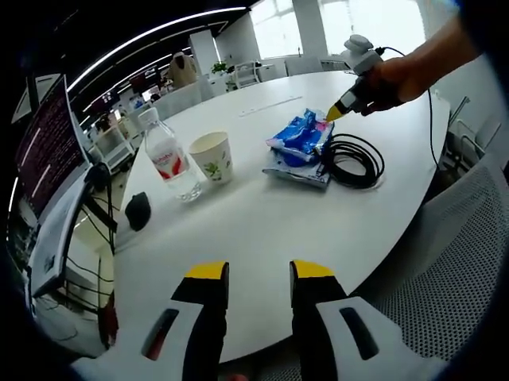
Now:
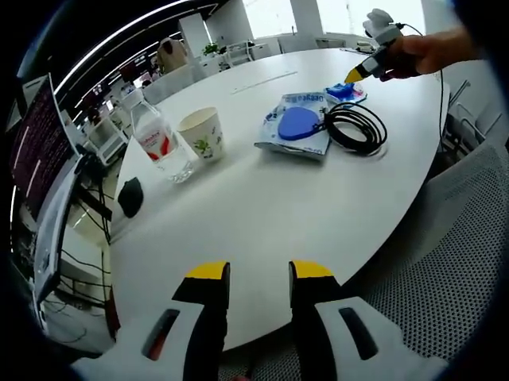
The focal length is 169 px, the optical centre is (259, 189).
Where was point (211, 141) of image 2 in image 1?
[220, 165]
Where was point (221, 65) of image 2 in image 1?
[228, 84]
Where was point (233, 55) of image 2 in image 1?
[240, 75]
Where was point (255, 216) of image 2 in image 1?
[261, 238]
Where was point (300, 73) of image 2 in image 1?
[305, 98]
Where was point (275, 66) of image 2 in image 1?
[281, 89]
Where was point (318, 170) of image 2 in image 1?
[321, 197]
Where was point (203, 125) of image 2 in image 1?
[214, 150]
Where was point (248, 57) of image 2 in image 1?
[255, 78]
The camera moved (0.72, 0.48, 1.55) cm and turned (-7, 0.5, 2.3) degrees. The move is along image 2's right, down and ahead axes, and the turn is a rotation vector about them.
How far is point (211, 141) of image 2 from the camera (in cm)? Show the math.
Same point in image 1: (220, 165)
Lens distortion: small
With the camera's turn undone = (220, 165) rotated by (7, -0.5, -2.3) degrees = (216, 145)
Disparity in x = 216 - 211 = 5 px, too small to triangulate
Estimated depth ≈ 24.9 cm
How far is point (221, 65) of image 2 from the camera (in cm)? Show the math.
Same point in image 1: (228, 84)
Lens distortion: too large to triangulate
Estimated depth ≈ 262.6 cm
